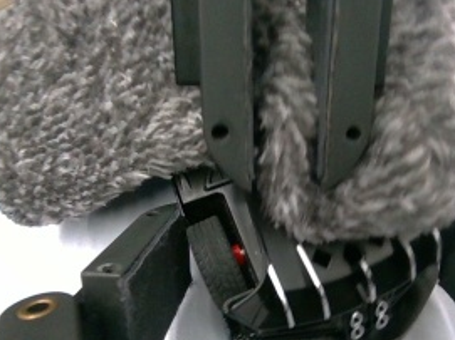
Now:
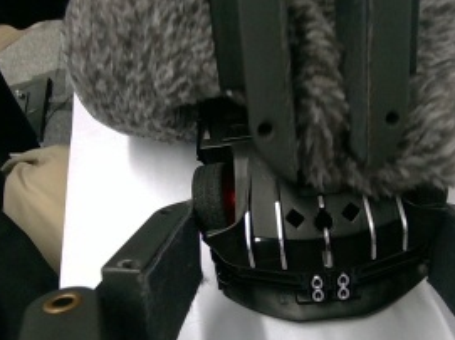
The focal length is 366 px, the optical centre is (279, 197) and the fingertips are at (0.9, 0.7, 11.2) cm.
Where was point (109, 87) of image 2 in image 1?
[28, 81]
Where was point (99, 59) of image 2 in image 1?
[27, 52]
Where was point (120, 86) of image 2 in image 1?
[47, 82]
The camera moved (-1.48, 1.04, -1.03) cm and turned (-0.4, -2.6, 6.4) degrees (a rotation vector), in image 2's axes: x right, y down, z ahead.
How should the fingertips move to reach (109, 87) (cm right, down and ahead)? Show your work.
Match in image 1: (28, 81)
Lens distortion: small
Without the rotation = (28, 81) rotated by (0.4, 2.6, -6.4) degrees = (40, 109)
Disparity in x = 40 − 109 = -69 px
Pixels from centre = 40 − 279 = -239 px
Depth = (focal length × move right − pixels from centre × move ahead) ÷ disparity = (366 × (-1.48) − (-239) × (-1.03)) ÷ (-69) = (-541.68 − 246.17) ÷ (-69) = -787.85 ÷ (-69) = 11.4 cm
Right of the camera = (x − centre x) × depth ÷ focal length = (109 − 279) × 11.4 ÷ 366 = -5.3 cm
Down from the camera = (y − centre y) × depth ÷ focal length = (87 − 197) × 11.4 ÷ 366 = -3.4 cm
Offset = (right, down, depth) − fingertips = (-5.3, -3.4, 11.4) − (0.9, 0.7, 11.2) = (-6.2, -4.1, 0.2) cm
Between the fingers? no
